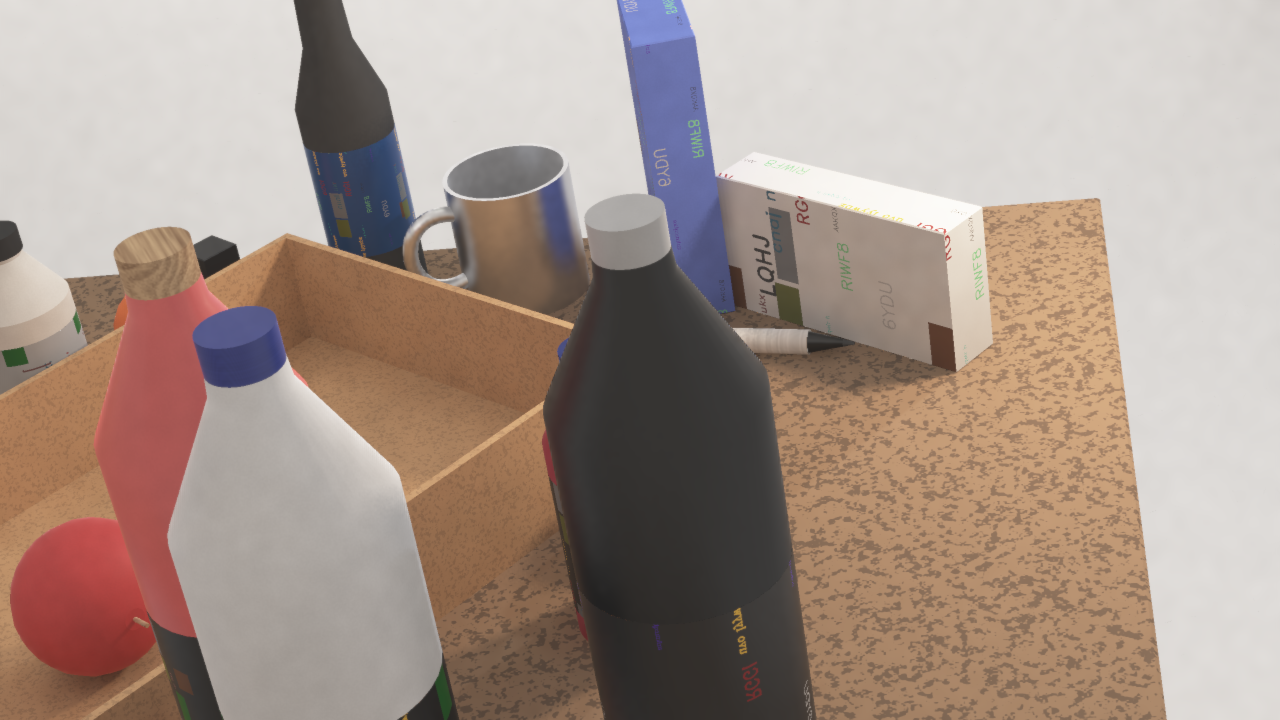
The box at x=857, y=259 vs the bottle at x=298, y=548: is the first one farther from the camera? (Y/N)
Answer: Y
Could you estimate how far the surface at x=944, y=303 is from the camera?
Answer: 1.3 m
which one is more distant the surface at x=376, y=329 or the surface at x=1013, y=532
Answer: The surface at x=376, y=329
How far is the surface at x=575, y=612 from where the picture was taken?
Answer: 1.1 m
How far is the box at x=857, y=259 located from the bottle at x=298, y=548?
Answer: 0.6 m
